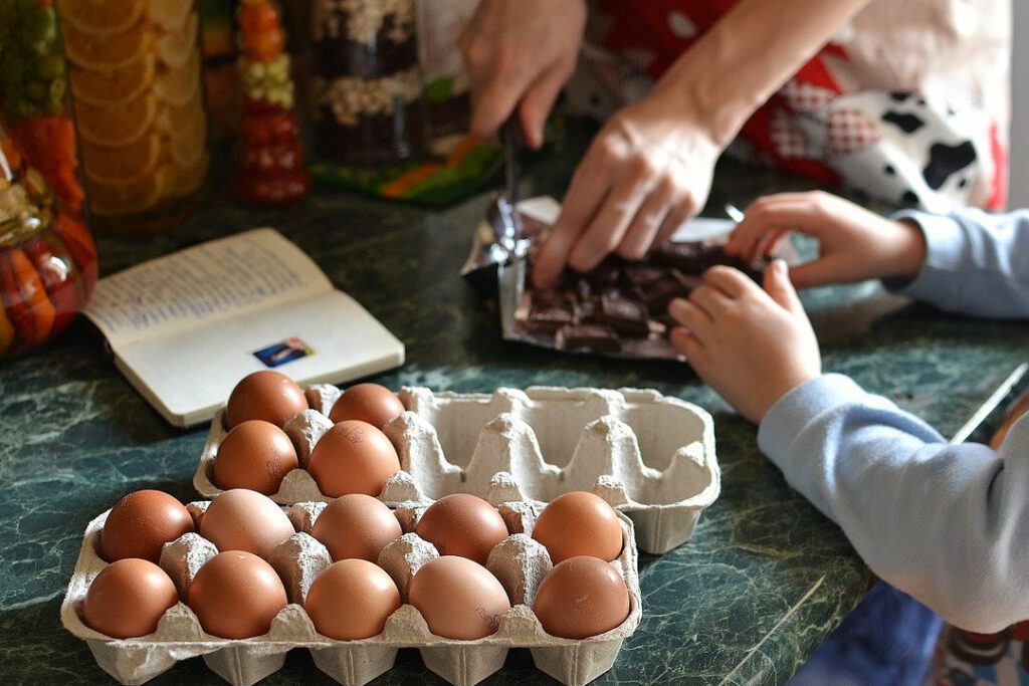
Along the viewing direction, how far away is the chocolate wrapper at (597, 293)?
about 105.8 cm
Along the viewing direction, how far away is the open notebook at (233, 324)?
about 103.6 cm
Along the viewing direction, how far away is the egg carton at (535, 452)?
about 87.7 cm
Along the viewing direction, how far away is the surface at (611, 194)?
about 106.5 cm
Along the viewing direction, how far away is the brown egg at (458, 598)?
about 76.6 cm
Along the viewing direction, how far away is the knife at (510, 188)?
about 111.1 cm
